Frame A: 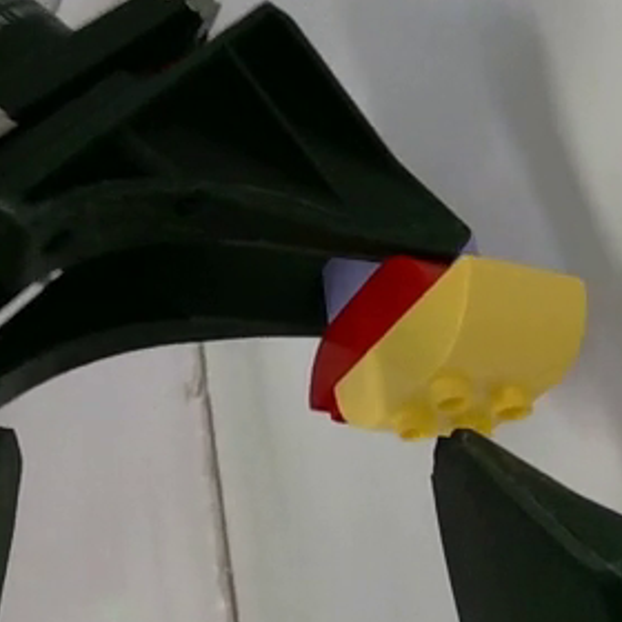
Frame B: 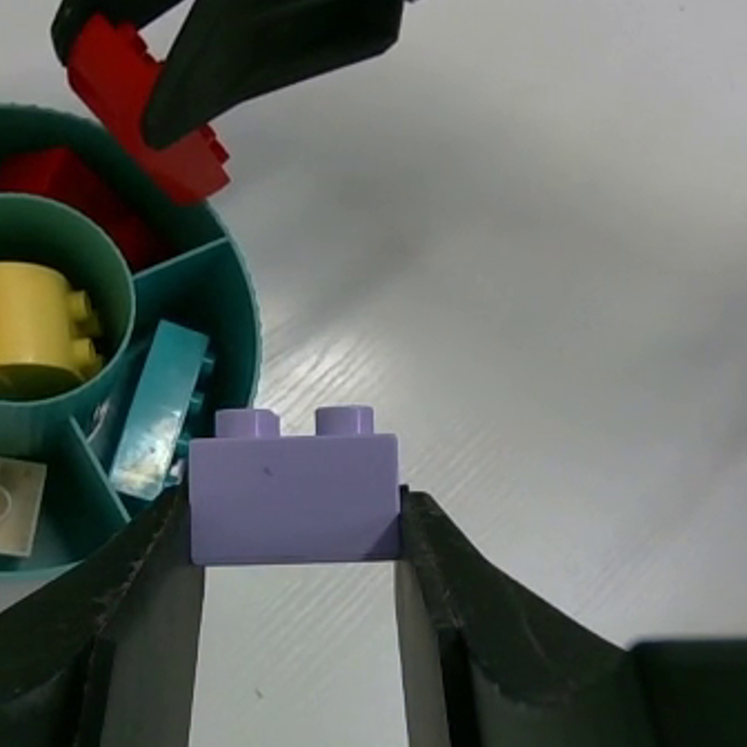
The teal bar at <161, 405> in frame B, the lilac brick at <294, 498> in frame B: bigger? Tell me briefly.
Looks like the teal bar.
